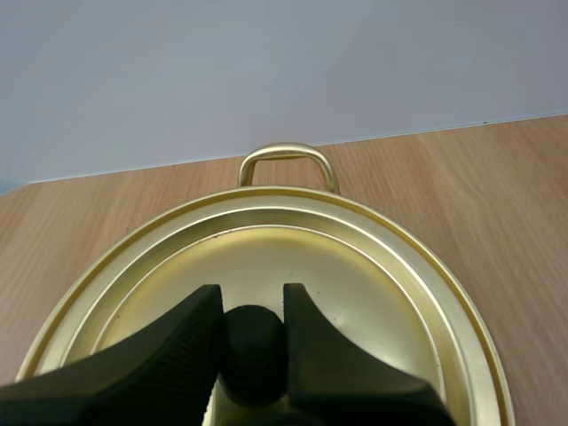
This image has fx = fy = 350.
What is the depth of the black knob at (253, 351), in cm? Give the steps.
Actual size ≈ 3.2 cm
Opposite edges: (253, 305), (253, 406)
Apparent size = 406 - 305 = 101 px
Distance = focal length × actual size / apparent size = 350 × 3.2 / 101 = 11.1 cm
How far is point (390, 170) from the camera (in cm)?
28.4
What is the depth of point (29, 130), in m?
0.30
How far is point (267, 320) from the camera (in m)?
0.11
